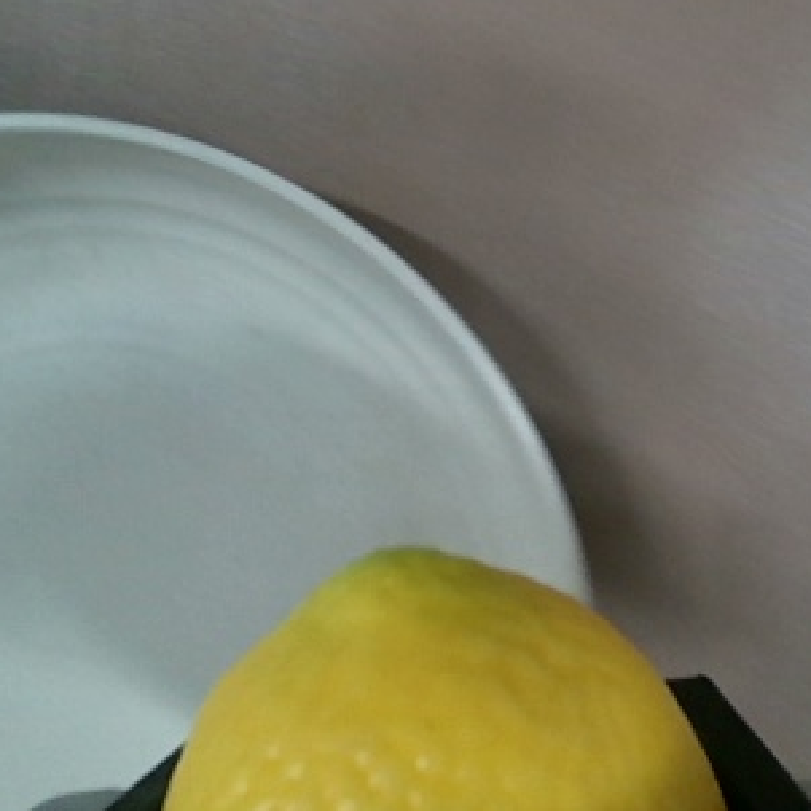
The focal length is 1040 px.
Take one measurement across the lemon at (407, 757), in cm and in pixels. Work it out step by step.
Actual size ≈ 5.4 cm
Endpoints: (183, 757), (704, 757)
Apparent size = 704 - 183 = 521 px
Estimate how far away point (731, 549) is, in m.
0.202
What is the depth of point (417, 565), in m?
0.115
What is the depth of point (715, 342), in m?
0.199
